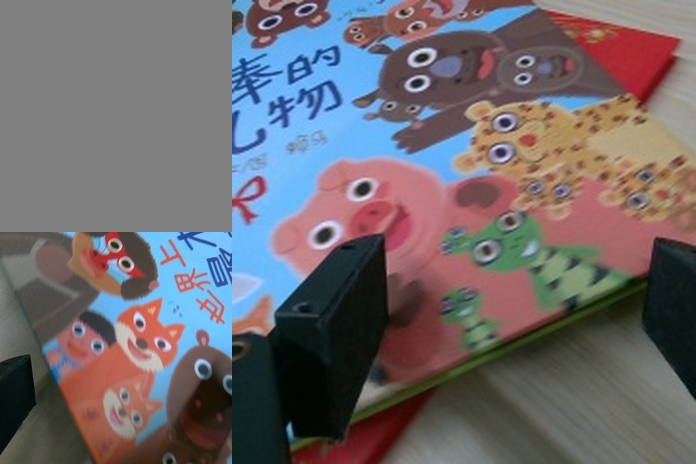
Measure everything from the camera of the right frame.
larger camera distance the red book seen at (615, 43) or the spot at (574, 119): The red book seen at (615, 43).
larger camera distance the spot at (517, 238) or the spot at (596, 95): The spot at (596, 95).
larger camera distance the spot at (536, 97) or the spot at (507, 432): The spot at (536, 97).
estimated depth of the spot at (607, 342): 0.121 m.
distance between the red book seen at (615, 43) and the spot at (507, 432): 0.156 m.
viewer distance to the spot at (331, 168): 0.140 m.
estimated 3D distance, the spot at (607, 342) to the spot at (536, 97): 0.085 m.
